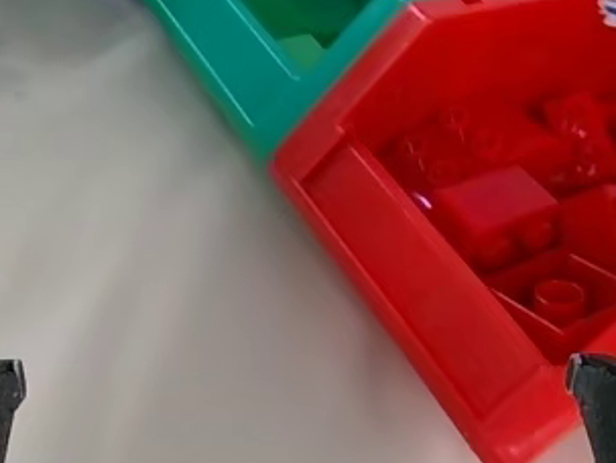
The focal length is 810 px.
Give me the depth of pixel column 19, row 157. (Unit: metres) A rough figure will do. -> 0.27
What's the range from the camera to pixel column 429, row 177, in metres? A rough figure will do. -> 0.24
For this image, is the camera closer to pixel column 133, row 88 or not, when compared with pixel column 19, row 321? Reply YES or NO. -> NO
How far is pixel column 27, row 267 from me, looking through this camera, in metres? A rough figure will do. -> 0.24
Please verify whether the lens is less than 0.18 meters from pixel column 285, row 256. Reply YES or NO. -> NO
